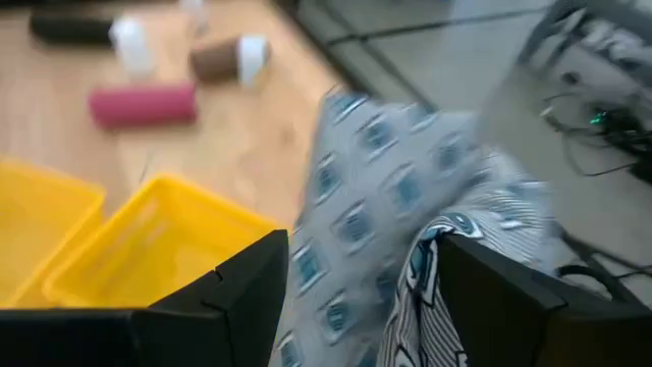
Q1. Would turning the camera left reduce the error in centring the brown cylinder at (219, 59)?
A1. yes

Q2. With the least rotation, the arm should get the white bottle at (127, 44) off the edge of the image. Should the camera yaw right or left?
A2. right

